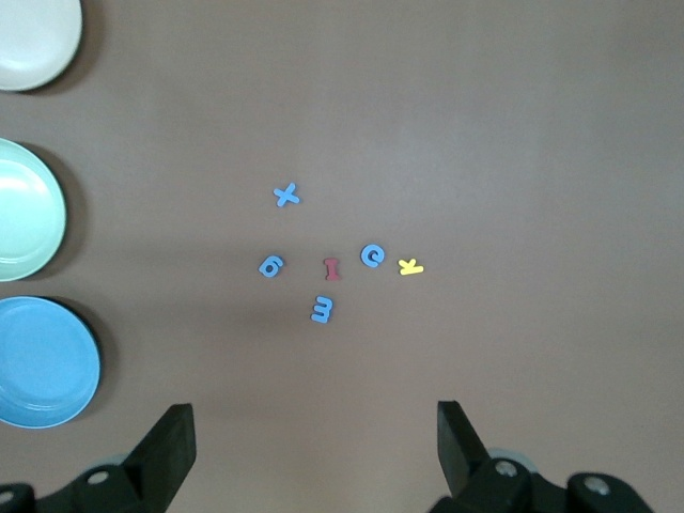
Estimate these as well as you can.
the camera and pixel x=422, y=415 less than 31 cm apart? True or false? false
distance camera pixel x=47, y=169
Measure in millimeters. Pixel x=47, y=169 sits about 567 mm away.
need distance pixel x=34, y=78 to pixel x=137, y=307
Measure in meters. My estimate is 0.339 m.
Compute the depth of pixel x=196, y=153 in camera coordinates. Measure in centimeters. It's about 58.0 cm away.
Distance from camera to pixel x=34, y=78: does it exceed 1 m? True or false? false
